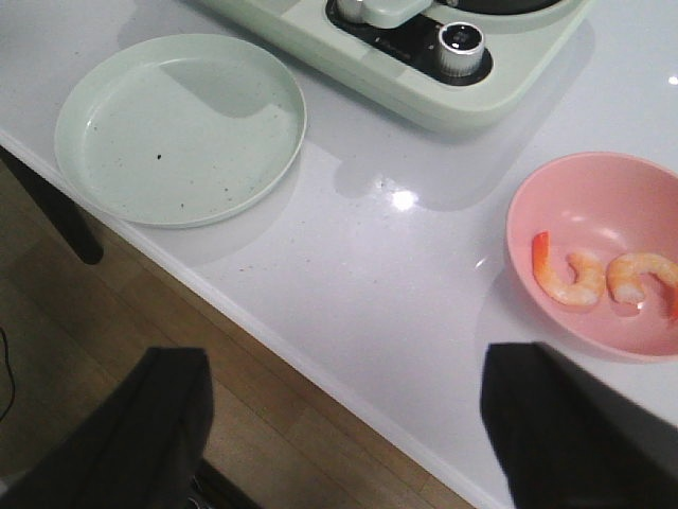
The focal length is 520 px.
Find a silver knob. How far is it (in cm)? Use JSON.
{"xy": [460, 39], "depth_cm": 35.0}
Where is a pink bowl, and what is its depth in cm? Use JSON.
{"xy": [608, 204], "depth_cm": 34.7}
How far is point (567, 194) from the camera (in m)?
0.344
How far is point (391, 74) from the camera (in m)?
0.362
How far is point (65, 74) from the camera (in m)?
0.444
